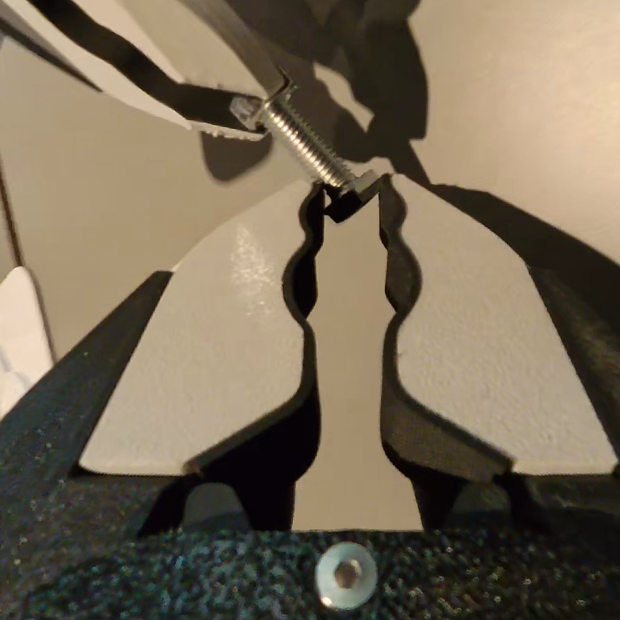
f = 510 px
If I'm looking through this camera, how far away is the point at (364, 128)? It's roughly 163 mm from the lens.
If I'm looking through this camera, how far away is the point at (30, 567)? It's roughly 61 mm from the lens.
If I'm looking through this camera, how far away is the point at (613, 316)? It's roughly 122 mm from the lens.
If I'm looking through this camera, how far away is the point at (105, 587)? It's roughly 56 mm from the lens.
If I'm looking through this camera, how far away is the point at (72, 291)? It's roughly 356 mm from the lens.
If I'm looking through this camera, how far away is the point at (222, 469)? It's roughly 70 mm from the lens.
